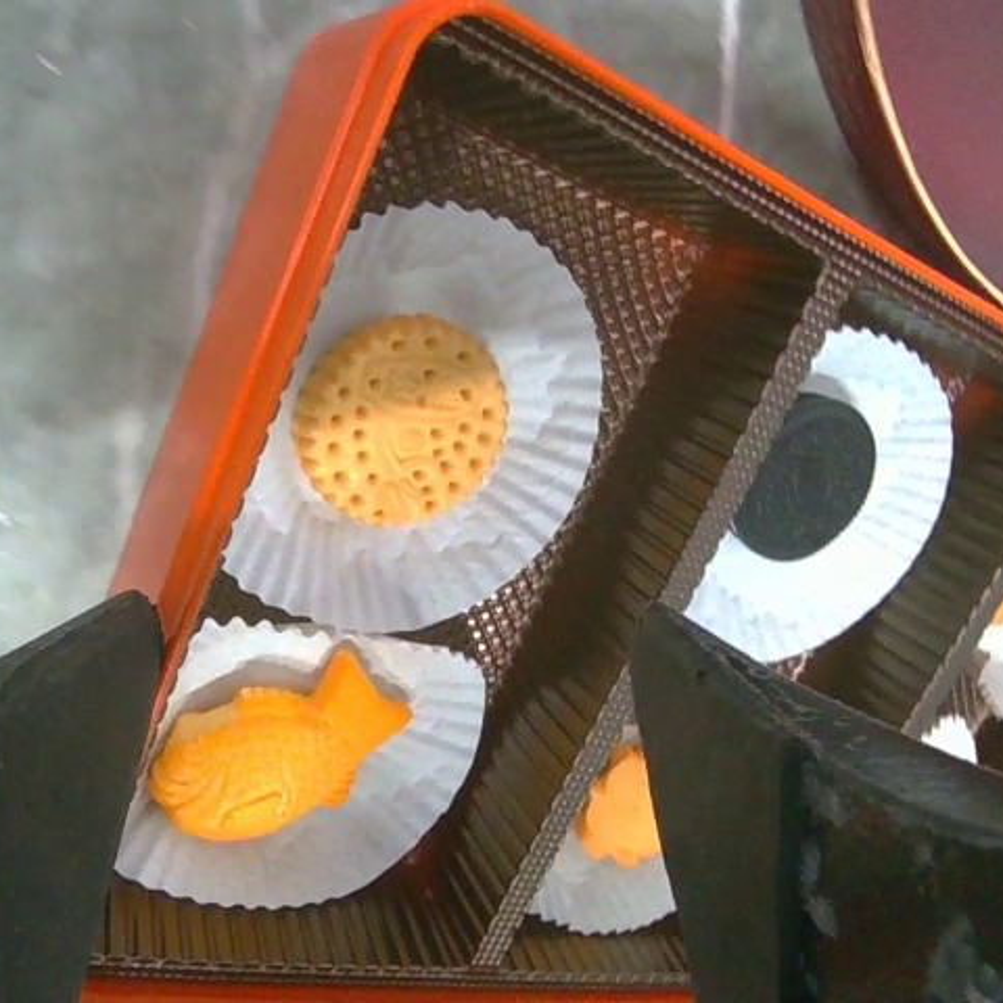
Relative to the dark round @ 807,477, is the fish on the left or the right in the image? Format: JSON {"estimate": "left"}
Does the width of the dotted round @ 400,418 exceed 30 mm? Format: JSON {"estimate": true}
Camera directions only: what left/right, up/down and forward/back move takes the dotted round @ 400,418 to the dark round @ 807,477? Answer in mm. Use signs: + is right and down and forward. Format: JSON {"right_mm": 104, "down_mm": 11, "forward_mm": 39}
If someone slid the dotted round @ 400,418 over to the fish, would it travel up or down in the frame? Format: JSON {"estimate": "down"}
